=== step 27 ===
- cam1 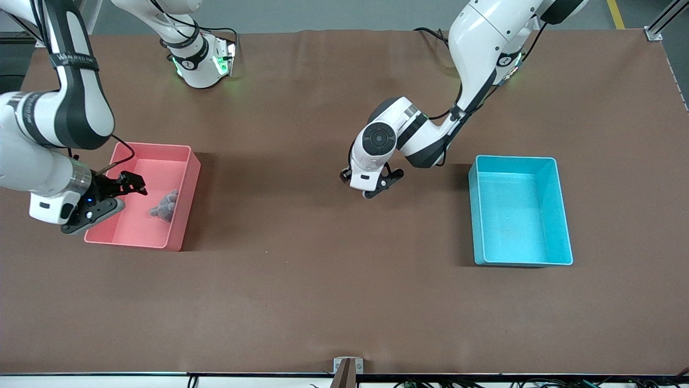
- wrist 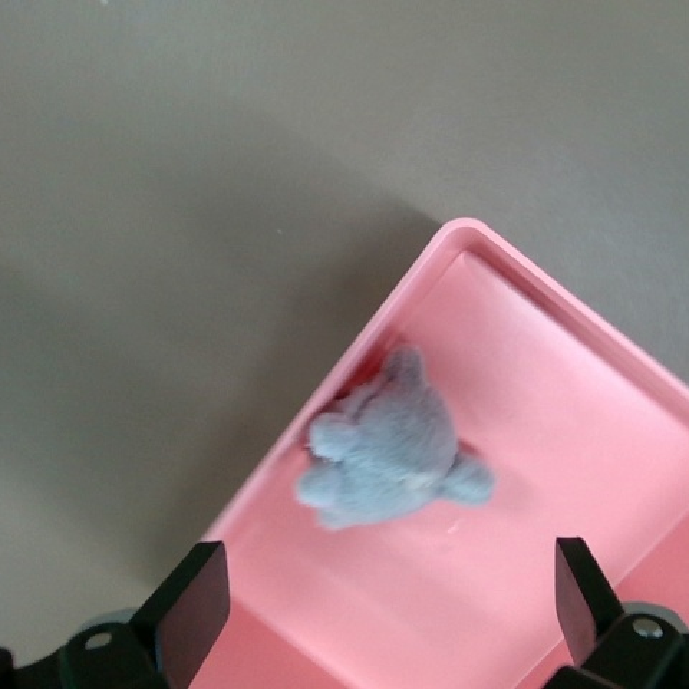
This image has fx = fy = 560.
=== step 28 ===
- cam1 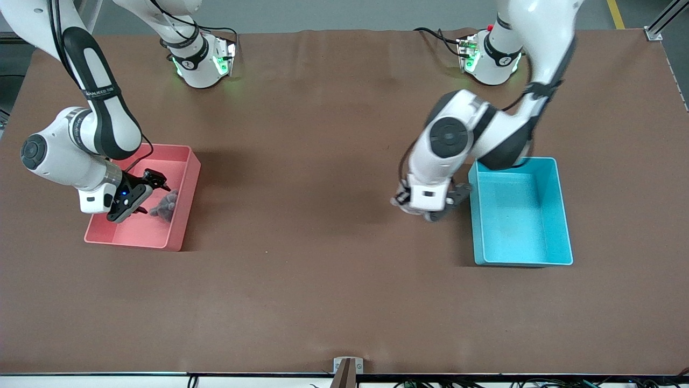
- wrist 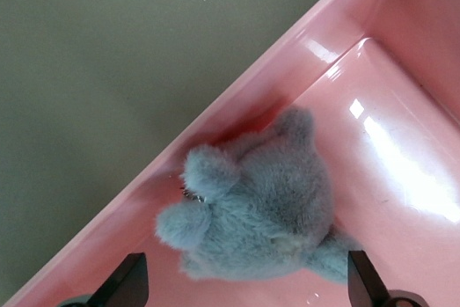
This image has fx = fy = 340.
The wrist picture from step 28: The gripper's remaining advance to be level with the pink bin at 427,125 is six centimetres.
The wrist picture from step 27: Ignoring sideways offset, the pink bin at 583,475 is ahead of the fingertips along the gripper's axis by nineteen centimetres.
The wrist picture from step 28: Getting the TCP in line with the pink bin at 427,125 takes eleven centimetres to the right and six centimetres up.
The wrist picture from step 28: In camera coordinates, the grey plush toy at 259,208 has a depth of sixteen centimetres.
